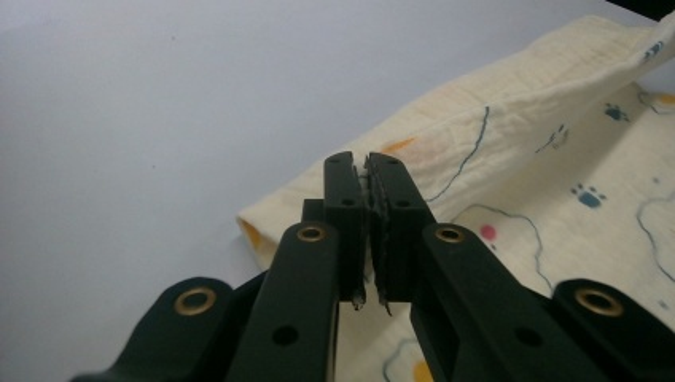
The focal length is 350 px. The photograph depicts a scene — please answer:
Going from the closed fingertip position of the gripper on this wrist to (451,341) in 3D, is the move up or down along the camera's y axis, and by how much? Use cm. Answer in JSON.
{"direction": "down", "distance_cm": 2.8}

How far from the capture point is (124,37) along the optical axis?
10.15 inches

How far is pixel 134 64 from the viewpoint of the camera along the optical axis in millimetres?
239

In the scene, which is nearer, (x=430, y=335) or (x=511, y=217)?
(x=430, y=335)

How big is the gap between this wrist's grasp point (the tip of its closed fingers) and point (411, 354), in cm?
7.1

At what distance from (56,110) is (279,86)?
0.136 m

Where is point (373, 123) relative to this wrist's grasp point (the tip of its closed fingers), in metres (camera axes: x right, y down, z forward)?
(0.012, -0.044, 0.104)

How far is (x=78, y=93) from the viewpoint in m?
0.218

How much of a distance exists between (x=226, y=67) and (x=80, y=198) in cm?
12.5

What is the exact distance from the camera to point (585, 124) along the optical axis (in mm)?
223

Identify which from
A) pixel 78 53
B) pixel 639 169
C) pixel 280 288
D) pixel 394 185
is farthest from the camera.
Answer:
pixel 78 53

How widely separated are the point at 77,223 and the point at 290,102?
0.133 meters

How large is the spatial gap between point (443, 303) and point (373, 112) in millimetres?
173

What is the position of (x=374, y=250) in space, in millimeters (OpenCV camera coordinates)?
(10, 16, 93)

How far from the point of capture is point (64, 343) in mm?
134

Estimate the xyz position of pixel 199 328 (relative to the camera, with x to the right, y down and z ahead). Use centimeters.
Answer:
(-2.2, 2.2, 5.4)

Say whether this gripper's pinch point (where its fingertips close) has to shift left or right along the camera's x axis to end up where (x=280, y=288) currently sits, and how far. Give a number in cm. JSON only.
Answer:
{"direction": "left", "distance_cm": 2.0}

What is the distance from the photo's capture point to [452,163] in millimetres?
138

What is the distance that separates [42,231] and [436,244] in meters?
0.183

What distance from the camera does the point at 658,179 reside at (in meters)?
0.200

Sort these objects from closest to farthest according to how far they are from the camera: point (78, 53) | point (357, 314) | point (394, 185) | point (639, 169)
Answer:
1. point (394, 185)
2. point (357, 314)
3. point (639, 169)
4. point (78, 53)

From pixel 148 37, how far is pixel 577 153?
0.307m

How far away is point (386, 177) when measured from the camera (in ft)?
0.314

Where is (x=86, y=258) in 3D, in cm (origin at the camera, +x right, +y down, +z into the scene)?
(-11.3, 3.0, 15.4)

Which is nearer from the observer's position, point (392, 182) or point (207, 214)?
point (392, 182)

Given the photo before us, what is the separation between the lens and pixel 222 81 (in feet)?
0.761
